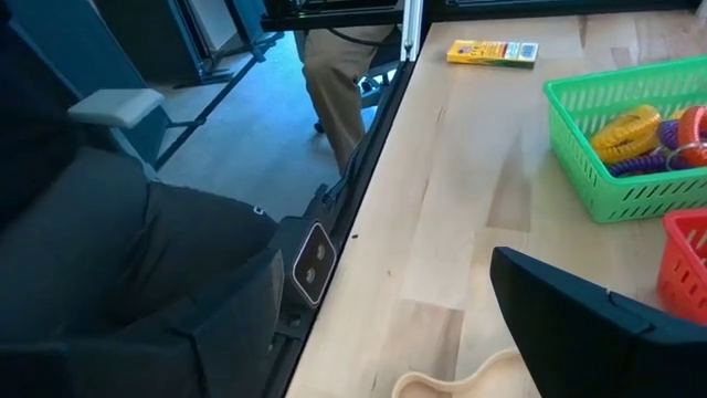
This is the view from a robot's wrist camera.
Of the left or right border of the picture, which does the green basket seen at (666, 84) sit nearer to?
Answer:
Right.
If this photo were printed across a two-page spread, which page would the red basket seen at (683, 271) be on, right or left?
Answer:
Right.
